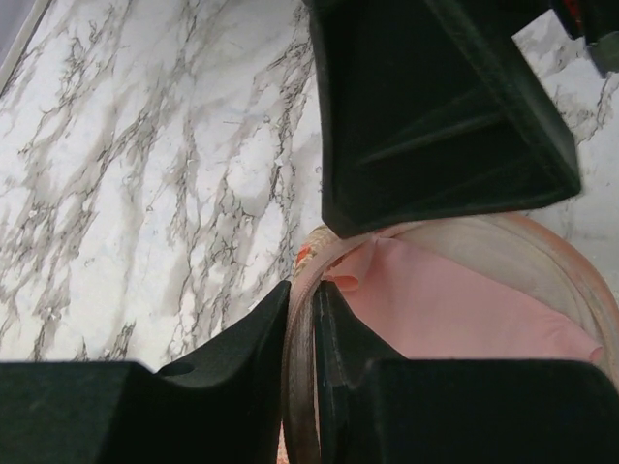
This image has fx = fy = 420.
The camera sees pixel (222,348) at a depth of 8.6 cm.
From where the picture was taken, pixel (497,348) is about 23.1 cm away.
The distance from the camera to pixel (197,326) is 34.6 cm.
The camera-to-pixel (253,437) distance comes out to 7.2 cm.
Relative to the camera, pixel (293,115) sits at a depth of 36.4 cm.
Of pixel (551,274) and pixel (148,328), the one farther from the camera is pixel (148,328).
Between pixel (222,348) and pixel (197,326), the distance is 27.5 cm.
